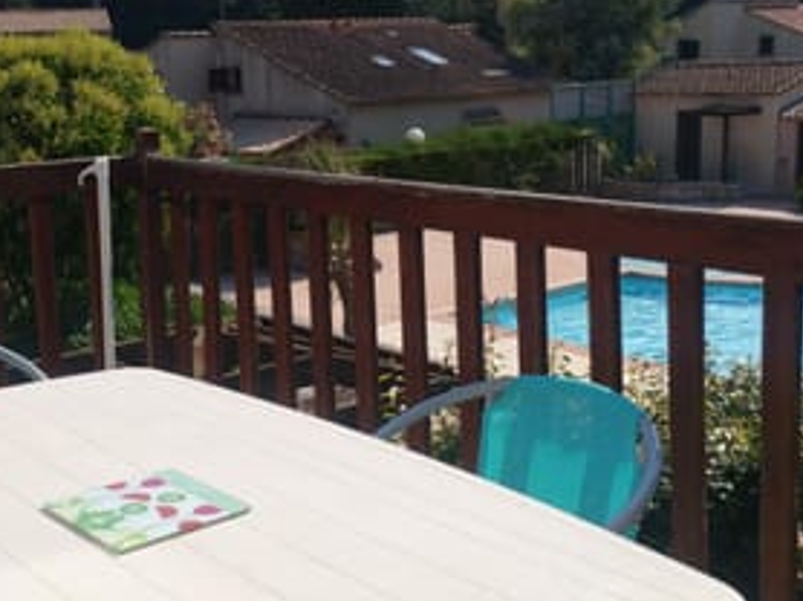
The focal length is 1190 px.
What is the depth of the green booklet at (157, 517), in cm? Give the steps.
Endpoints: (42, 511), (248, 505)
Actual span ≈ 26.1 cm
Span in pixels = √((248 - 42)² + (511 - 505)²) = 206 px
Depth = focal length × actual span / span in pixels = 1190 × 26.1 / 206 = 150.8 cm
